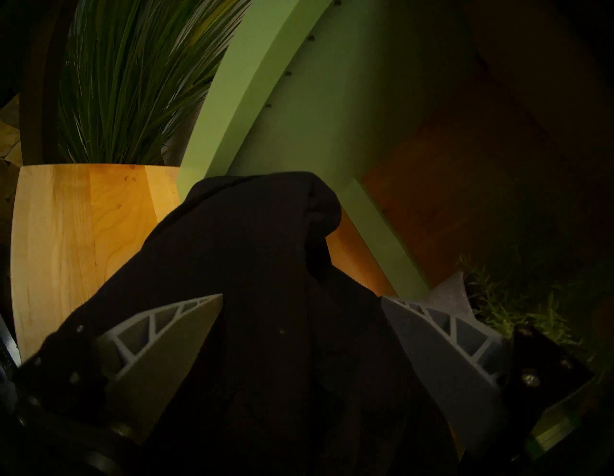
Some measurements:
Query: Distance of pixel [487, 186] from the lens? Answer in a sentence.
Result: The range from the camera to pixel [487, 186] is 280 millimeters.
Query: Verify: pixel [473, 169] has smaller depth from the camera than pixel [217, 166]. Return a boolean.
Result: false
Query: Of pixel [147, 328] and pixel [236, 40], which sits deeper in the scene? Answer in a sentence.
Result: Between pixel [147, 328] and pixel [236, 40], the object deeper in the scene is pixel [236, 40].
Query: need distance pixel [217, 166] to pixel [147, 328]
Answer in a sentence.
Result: As the crow flies, pixel [217, 166] to pixel [147, 328] is 148 millimeters.
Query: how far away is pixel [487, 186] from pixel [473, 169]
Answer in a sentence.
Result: As the crow flies, pixel [473, 169] to pixel [487, 186] is 31 millimeters.
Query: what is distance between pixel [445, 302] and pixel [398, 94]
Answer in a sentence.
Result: Between pixel [445, 302] and pixel [398, 94], the distance is 235 millimeters.
